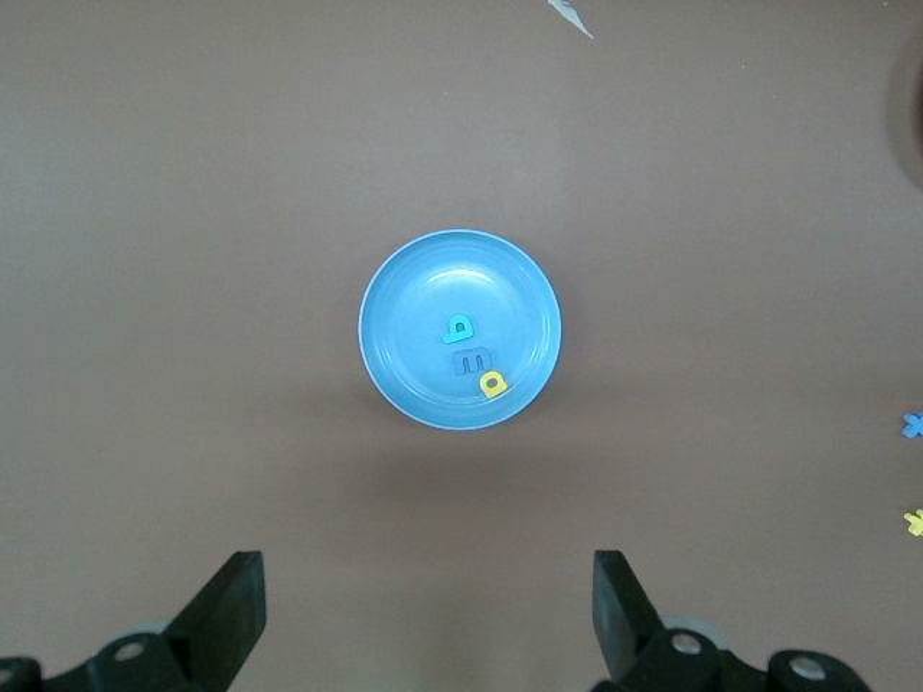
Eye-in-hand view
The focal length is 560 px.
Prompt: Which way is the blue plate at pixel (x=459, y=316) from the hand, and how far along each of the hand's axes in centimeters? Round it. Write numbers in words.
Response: Right zero centimetres, up six centimetres, forward forty centimetres.

